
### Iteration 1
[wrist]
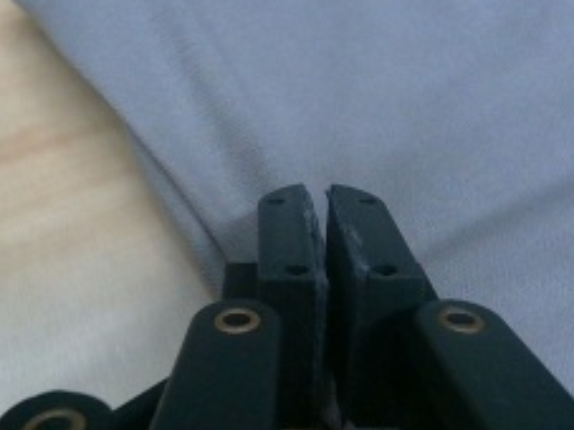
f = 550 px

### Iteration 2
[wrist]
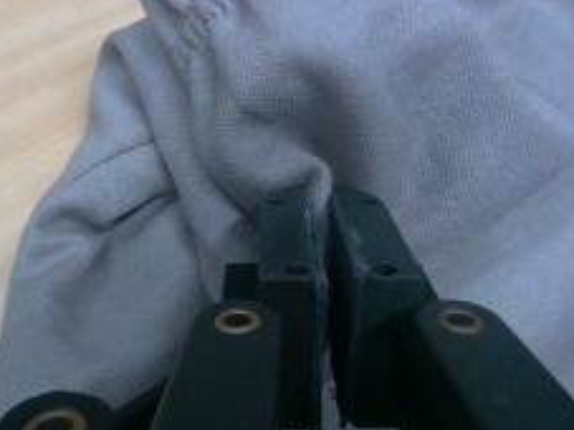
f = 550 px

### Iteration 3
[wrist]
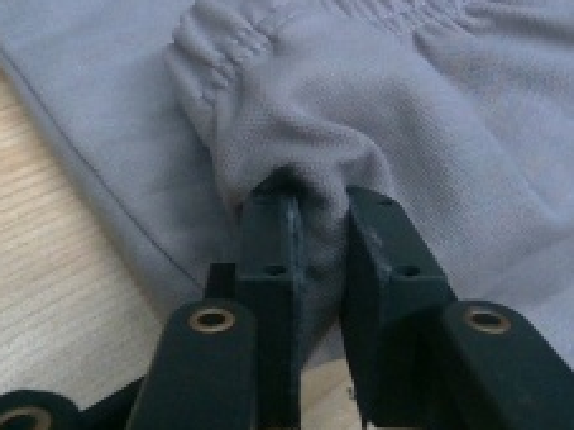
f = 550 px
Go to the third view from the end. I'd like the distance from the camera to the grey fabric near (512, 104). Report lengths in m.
0.12 m

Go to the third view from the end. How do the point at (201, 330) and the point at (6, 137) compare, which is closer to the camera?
the point at (201, 330)

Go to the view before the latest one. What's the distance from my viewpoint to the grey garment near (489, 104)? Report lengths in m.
0.10 m

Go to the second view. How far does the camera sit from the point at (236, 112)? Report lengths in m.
0.10 m

